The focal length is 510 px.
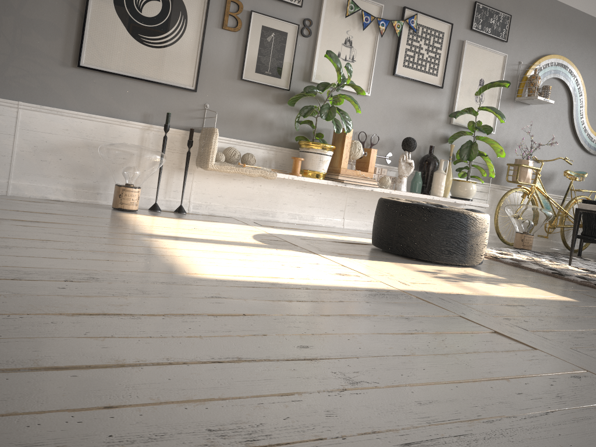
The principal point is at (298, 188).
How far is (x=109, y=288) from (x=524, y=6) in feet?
16.9

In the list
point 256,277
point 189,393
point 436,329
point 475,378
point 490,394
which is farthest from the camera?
point 256,277

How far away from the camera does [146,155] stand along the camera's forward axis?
322 cm

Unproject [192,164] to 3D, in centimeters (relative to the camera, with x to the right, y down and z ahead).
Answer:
(-78, -18, 383)

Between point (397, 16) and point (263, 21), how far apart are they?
1.30 m

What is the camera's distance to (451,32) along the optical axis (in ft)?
15.7

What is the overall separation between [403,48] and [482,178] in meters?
1.60

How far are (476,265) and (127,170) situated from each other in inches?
88.2

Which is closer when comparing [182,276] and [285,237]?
[182,276]

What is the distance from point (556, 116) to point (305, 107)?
10.7 feet

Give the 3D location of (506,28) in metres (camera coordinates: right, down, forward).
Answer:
(2.07, -1.59, 5.11)

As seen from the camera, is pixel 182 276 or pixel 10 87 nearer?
pixel 182 276

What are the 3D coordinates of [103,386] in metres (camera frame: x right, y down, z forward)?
(-0.34, 0.35, 0.90)

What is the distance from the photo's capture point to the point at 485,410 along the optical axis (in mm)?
1048

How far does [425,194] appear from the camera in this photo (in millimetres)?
4625

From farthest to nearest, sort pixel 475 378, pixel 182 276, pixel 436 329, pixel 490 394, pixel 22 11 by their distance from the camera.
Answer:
pixel 22 11 > pixel 182 276 > pixel 436 329 > pixel 475 378 > pixel 490 394

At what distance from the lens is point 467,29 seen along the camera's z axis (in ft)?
16.1

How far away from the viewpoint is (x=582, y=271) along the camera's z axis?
372 centimetres

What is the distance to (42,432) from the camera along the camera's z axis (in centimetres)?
73

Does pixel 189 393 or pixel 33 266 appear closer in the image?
pixel 189 393

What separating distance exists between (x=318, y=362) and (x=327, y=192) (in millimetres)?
3234

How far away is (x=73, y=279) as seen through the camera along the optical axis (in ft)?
5.07

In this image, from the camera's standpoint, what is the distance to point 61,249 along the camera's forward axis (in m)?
1.94
